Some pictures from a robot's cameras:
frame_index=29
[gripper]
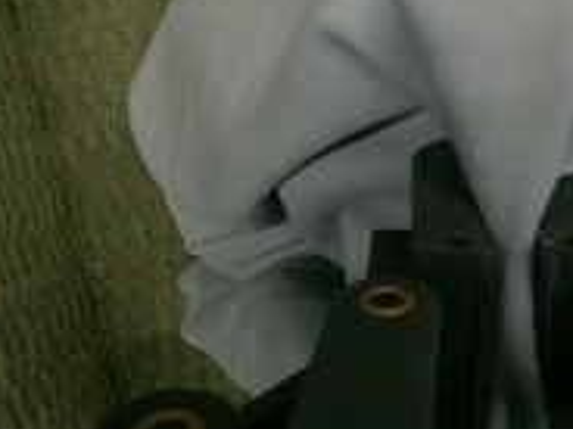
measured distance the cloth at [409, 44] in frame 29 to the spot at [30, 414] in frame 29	269 millimetres
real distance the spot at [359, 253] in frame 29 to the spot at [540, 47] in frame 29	60 millimetres
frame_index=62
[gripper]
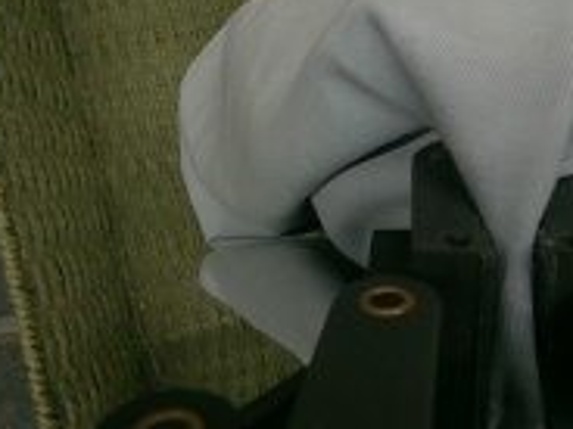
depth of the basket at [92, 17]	424 millimetres
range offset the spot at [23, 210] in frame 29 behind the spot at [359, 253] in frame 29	199 millimetres
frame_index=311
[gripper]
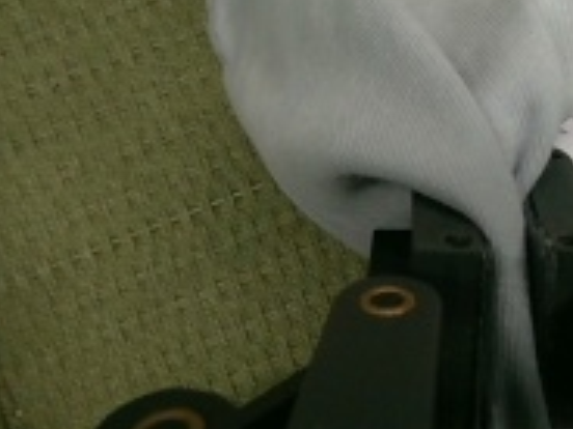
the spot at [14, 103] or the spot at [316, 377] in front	the spot at [316, 377]
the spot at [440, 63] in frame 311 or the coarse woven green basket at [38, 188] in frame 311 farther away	the coarse woven green basket at [38, 188] in frame 311
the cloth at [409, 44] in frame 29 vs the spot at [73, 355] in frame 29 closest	the cloth at [409, 44] in frame 29
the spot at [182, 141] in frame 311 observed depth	407 millimetres
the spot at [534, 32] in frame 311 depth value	93 millimetres
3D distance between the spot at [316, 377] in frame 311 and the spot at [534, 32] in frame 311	61 millimetres
